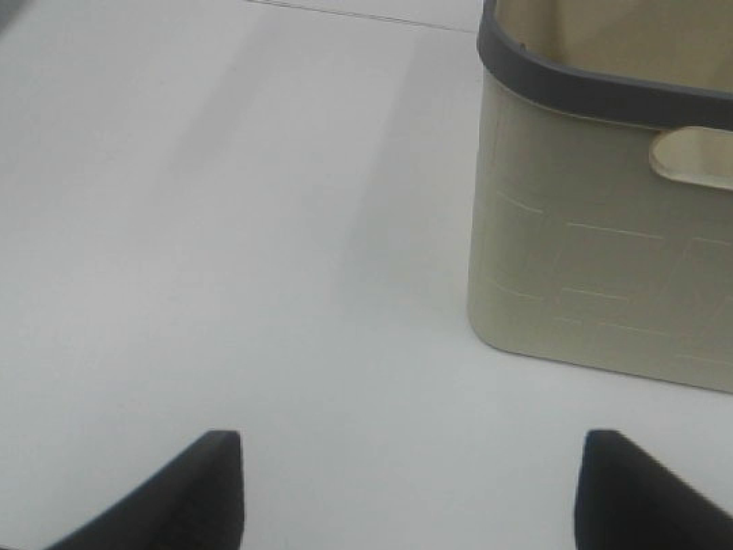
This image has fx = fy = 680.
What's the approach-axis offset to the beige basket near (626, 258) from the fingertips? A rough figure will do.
Around 20 cm forward.

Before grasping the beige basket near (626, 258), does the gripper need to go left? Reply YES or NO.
NO.

